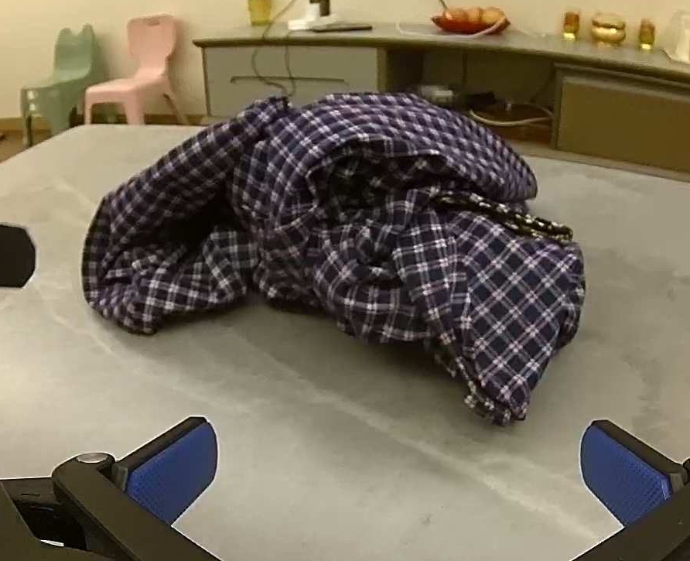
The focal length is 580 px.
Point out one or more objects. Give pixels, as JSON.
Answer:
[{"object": "crumpled checked shirt", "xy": [342, 224]}]

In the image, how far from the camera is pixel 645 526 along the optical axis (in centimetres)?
6.6

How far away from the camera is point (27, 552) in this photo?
60 mm

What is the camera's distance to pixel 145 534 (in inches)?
2.71

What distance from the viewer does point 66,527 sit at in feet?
0.256
